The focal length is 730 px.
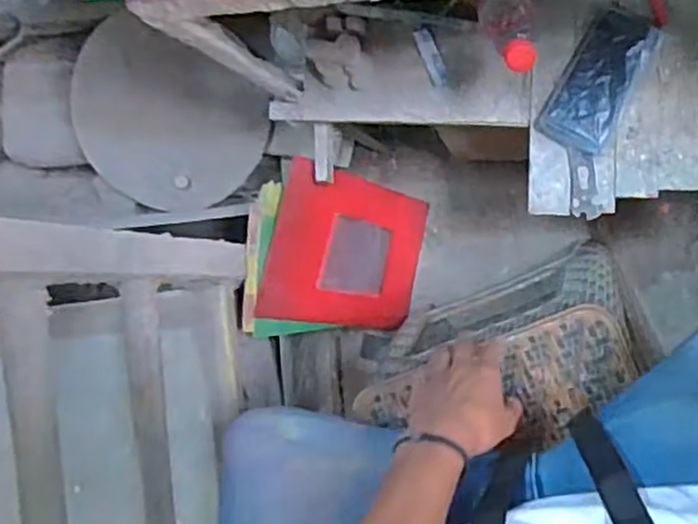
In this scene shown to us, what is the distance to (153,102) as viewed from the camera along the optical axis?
4.198 feet

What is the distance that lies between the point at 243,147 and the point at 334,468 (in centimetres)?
72.5

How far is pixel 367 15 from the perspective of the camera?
2.900ft

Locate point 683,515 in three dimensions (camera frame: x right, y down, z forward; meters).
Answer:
(0.212, 0.162, 0.430)

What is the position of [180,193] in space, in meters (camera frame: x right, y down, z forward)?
(-0.260, -0.116, 1.299)

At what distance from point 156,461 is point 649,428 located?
48.5cm

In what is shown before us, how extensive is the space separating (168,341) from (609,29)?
0.627 meters

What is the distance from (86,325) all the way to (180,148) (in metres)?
0.436

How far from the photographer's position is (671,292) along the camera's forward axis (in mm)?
1060

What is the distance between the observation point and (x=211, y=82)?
1.231 metres

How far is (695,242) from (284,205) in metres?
0.617

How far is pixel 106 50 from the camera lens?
1.282m

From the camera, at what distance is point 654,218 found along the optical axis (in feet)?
3.495

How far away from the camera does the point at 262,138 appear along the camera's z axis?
1223 millimetres

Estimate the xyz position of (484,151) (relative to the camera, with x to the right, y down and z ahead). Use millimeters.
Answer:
(216, -174, 1117)

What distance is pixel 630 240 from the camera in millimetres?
1082

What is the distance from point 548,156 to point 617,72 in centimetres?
12.8

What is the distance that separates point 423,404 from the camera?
22.36 inches
